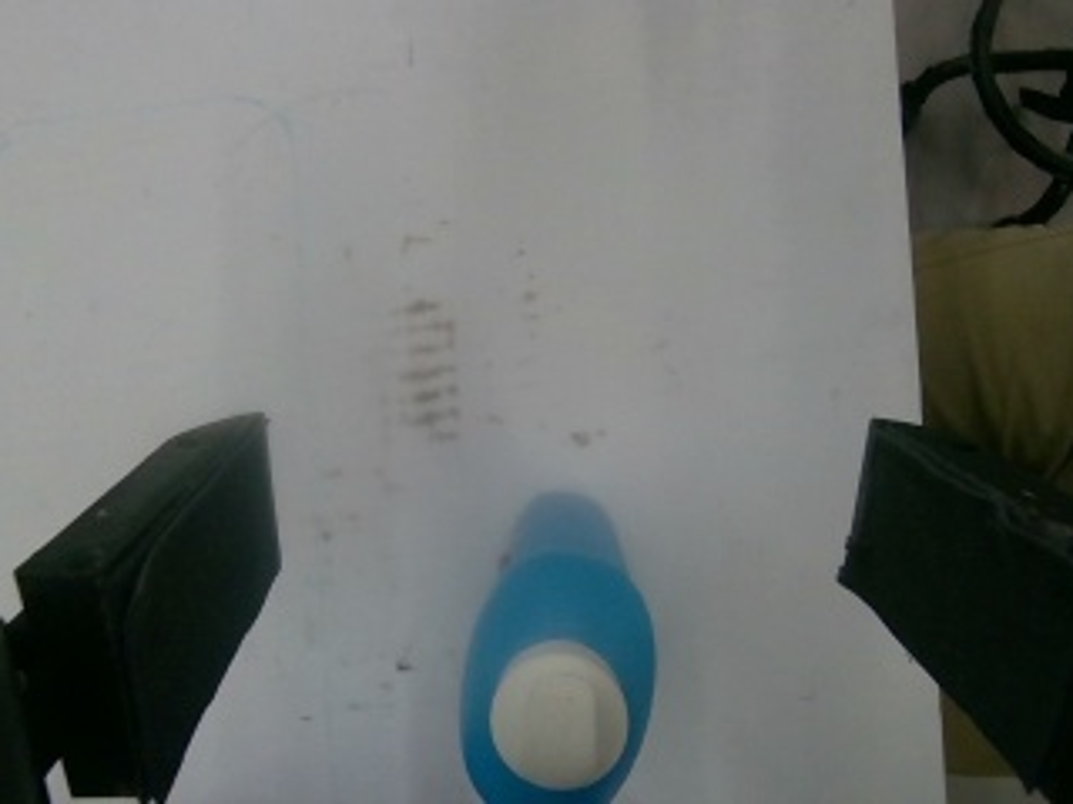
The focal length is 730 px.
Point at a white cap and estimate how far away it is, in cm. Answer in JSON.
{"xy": [561, 705], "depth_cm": 16.5}
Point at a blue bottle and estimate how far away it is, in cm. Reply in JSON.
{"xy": [561, 661], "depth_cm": 17.2}
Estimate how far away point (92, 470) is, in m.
0.382
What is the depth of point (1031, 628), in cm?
6.9
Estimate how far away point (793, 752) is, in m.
0.344
